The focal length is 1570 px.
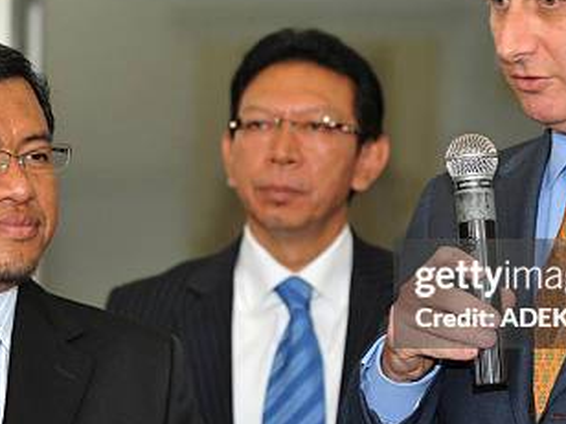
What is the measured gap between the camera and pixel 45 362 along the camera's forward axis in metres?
2.60

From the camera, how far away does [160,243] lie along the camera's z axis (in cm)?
687

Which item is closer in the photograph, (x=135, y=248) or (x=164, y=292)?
(x=164, y=292)

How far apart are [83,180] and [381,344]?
4.65m

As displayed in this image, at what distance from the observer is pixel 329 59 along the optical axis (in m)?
3.71

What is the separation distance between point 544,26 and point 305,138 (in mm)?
1371

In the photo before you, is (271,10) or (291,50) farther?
(271,10)

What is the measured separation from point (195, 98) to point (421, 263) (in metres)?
4.86

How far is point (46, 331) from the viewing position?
8.70ft

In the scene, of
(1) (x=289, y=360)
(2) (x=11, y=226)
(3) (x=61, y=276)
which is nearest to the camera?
(2) (x=11, y=226)

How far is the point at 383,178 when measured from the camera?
678cm

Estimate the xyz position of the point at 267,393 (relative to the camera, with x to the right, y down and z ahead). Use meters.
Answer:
(-0.03, 0.39, 3.36)

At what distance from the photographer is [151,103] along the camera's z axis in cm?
691

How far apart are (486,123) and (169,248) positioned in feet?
4.87

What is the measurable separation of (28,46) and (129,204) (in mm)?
2481

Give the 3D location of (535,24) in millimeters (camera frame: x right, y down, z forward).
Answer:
(368, -273, 2282)

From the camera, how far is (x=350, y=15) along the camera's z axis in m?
6.97

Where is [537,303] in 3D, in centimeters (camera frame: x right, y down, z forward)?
(34, 12, 212)

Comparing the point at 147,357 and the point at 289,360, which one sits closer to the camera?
the point at 147,357

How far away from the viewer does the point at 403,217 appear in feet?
22.2

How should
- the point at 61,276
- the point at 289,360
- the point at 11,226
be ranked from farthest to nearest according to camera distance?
the point at 61,276 > the point at 289,360 > the point at 11,226

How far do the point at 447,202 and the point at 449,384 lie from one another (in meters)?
0.28

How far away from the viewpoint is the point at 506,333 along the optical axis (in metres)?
2.13
